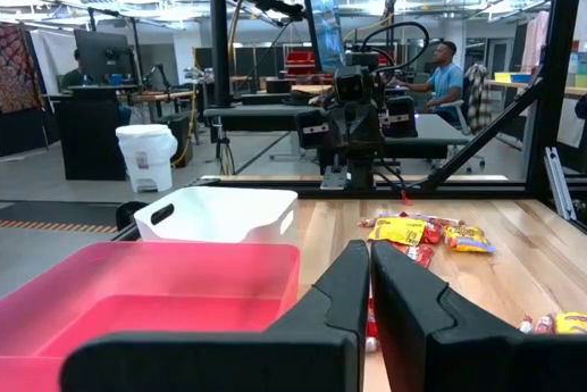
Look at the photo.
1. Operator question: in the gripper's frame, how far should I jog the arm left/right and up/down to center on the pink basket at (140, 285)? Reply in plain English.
In the gripper's frame, pointing the fingers straight at the pink basket at (140, 285) calls for a shift of 24.5 centimetres left and 20.0 centimetres down.
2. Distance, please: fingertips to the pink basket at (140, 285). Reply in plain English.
Straight-line range from the fingertips to the pink basket: 41.9 centimetres.
